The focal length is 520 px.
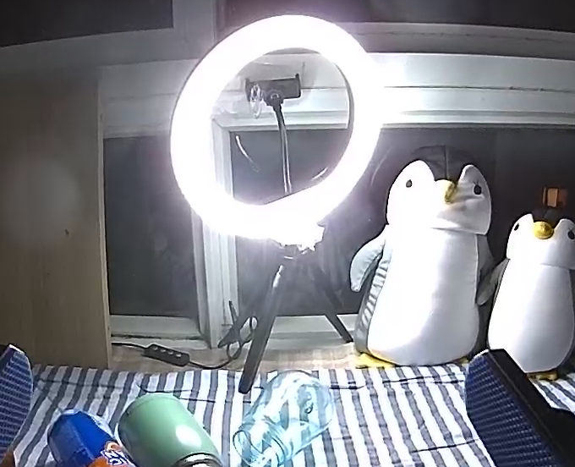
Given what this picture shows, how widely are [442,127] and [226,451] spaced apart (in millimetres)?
538

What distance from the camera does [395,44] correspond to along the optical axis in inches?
28.10

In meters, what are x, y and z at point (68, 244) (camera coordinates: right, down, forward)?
(-0.302, 0.019, 0.678)

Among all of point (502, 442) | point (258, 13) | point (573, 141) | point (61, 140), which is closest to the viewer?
point (502, 442)

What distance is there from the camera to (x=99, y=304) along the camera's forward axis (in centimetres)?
68.5

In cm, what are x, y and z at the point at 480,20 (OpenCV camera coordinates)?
(30.5, -32.2, 72.2)

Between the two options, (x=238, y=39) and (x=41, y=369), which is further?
(x=41, y=369)

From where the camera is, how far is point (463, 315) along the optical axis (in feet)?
2.277

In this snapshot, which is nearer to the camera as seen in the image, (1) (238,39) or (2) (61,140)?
(1) (238,39)

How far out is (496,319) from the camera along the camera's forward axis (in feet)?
2.218

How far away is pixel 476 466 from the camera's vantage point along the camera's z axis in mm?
487

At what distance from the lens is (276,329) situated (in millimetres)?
832

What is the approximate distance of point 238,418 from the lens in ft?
1.971

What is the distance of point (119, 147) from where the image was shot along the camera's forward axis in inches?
30.42

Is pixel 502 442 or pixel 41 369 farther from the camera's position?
pixel 41 369

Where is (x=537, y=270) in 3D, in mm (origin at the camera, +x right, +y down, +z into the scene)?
(327, 51, 626)

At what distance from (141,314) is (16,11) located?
53.8 cm

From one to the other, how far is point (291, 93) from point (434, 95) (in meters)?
0.207

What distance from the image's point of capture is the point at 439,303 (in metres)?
0.685

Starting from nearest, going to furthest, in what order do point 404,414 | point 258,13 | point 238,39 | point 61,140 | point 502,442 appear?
point 502,442 < point 238,39 < point 404,414 < point 61,140 < point 258,13

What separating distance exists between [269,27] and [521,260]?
435mm

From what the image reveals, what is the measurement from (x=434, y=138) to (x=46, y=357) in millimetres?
660

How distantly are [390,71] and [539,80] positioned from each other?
0.765 ft
